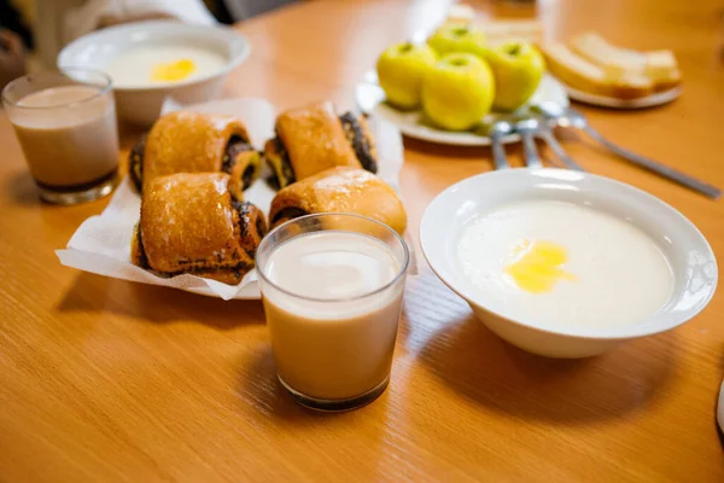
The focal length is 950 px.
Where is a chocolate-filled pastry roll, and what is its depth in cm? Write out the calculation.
Position in the image: (196, 228)
Endpoints: (140, 219), (260, 240)
Apparent size = √((260 - 140)² + (240 - 219)²) = 122 px
Physical size ≈ 7.9 cm
Depth = focal length · physical size / apparent size = 950 · 7.9 / 122 = 61.5 cm
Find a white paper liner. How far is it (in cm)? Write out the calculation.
Position in the image: (126, 207)
Endpoints: (60, 262), (396, 129)
Apparent size = √((396 - 60)² + (262 - 129)²) = 361 px
Physical size ≈ 25.3 cm
Depth = focal length · physical size / apparent size = 950 · 25.3 / 361 = 66.6 cm
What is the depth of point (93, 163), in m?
0.727
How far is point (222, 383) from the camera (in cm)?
57.0
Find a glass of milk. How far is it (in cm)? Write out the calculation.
Position in the image: (332, 306)
Endpoints: (332, 214), (334, 409)
Apparent size = √((334 - 332)² + (409 - 214)²) = 195 px
Physical size ≈ 11.1 cm
Depth = focal length · physical size / apparent size = 950 · 11.1 / 195 = 54.1 cm
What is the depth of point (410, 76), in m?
0.853
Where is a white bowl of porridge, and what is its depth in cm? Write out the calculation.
Position in the image: (567, 259)
Endpoints: (420, 232), (714, 285)
Apparent size = √((714 - 420)² + (285 - 232)²) = 299 px
Physical size ≈ 18.7 cm
Depth = focal length · physical size / apparent size = 950 · 18.7 / 299 = 59.4 cm
